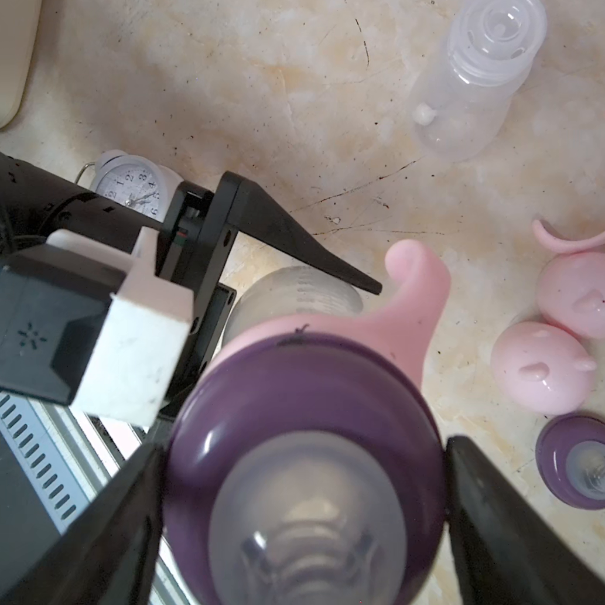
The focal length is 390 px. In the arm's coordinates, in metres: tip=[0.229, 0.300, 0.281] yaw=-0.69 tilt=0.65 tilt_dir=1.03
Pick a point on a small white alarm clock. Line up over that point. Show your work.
Small white alarm clock: at (134, 181)
Spot straight below the gripper: (302, 475)
Offset right in the image ≈ -0.181 m
Offset up in the image ≈ 0.153 m
Image right, in the arm's axes = (cos(yaw), sin(yaw)) = (cos(-0.69), sin(-0.69)) = (0.771, -0.637)
Image up, in the arm's axes = (-sin(yaw), cos(yaw)) = (0.637, 0.771)
Move = offset right × image right + offset up × image up = -0.181 × (0.771, -0.637) + 0.153 × (0.637, 0.771) = (-0.042, 0.233) m
Target = tip + move = (0.229, 0.300) + (-0.042, 0.233) = (0.187, 0.533) m
Distance to move = √((-0.042)² + 0.233²) = 0.237 m
Lined up before moving (within 0.02 m)? 0.237 ≥ 0.02, so no
